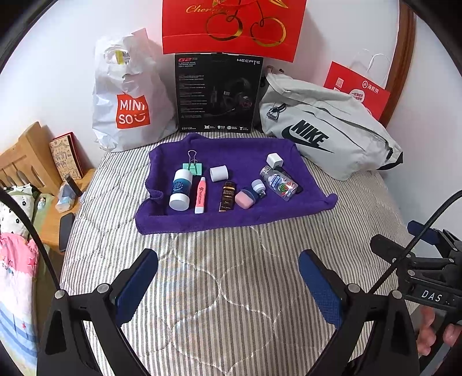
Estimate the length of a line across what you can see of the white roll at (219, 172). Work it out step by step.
True size ~ 3.5 cm
Endpoints: (210, 175), (227, 171)
Size in the image = sqrt((227 - 210)**2 + (175 - 171)**2) = 17 px
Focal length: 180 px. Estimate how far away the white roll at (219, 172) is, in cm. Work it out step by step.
Depth = focal length * true size / size in the image = 180 * 3.5 / 17 = 37.1 cm
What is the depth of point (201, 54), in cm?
29.5
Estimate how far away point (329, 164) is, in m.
0.390
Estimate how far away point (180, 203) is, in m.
0.299
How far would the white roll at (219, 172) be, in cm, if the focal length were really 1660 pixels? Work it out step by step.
Depth = focal length * true size / size in the image = 1660 * 3.5 / 17 = 341.8 cm
